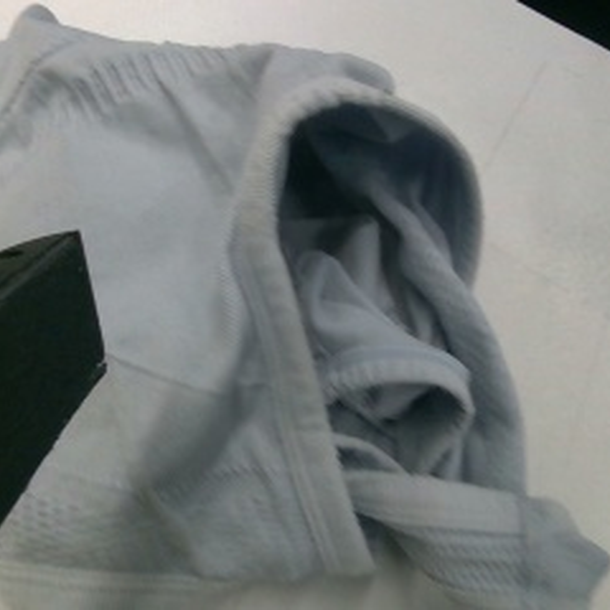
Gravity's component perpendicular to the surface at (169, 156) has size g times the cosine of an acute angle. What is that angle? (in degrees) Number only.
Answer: 16
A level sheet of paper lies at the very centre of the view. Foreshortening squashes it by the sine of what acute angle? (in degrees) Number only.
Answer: 58
